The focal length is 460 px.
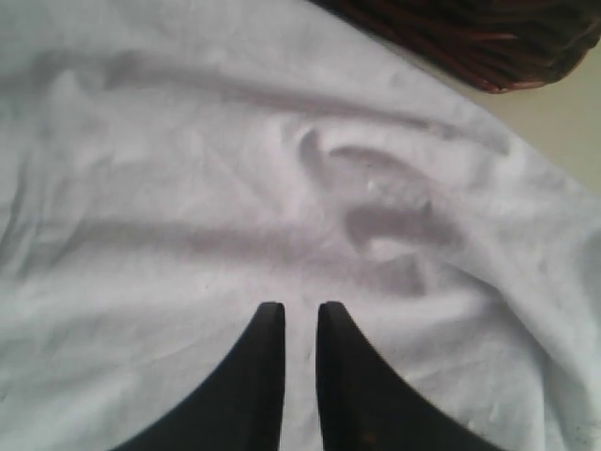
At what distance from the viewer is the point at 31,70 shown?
0.751ft

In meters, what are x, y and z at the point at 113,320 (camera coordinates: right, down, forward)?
(-0.086, 0.052, 0.217)

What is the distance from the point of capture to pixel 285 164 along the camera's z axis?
226 millimetres

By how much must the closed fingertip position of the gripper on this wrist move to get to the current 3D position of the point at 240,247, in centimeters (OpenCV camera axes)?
(-2.7, -1.3, 10.1)

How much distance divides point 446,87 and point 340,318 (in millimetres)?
166

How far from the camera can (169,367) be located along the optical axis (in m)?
0.216

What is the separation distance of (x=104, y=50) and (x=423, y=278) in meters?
0.191

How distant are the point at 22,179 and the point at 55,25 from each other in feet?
0.256

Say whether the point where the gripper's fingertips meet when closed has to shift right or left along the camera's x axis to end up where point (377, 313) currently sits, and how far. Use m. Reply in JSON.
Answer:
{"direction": "right", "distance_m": 0.038}

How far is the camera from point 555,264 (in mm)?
224

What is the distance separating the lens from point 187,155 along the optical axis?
8.87 inches

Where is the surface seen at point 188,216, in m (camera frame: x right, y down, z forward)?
(-0.053, 0.004, 0.222)

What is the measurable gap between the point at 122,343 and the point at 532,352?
0.192 metres

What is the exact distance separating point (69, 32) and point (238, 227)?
0.419 feet

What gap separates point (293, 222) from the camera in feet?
0.733

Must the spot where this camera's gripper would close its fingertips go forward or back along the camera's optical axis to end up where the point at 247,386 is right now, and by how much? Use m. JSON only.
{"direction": "back", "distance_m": 0.043}

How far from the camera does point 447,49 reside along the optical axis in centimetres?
22.2

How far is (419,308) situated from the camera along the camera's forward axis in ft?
0.723

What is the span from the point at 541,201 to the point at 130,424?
22.0 cm

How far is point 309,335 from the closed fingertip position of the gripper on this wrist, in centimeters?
10.2

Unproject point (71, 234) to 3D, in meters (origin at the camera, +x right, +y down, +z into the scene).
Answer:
(-0.107, 0.012, 0.220)

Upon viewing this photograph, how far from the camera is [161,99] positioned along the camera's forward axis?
228 millimetres
